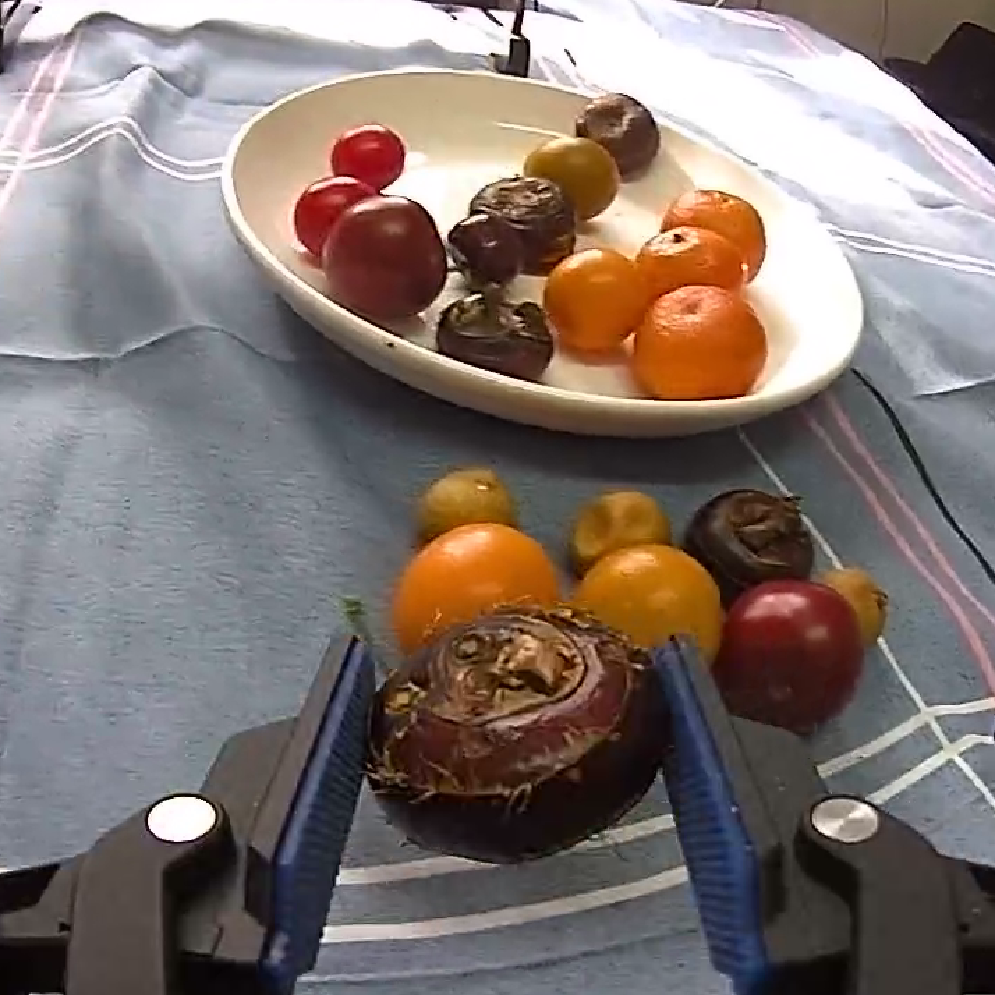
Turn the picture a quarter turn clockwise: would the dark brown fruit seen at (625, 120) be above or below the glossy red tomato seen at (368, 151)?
below
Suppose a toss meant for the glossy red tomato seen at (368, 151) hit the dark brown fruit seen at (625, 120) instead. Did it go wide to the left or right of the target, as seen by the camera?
right
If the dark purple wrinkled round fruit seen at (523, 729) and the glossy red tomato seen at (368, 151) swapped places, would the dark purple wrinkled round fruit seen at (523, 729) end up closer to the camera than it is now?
no
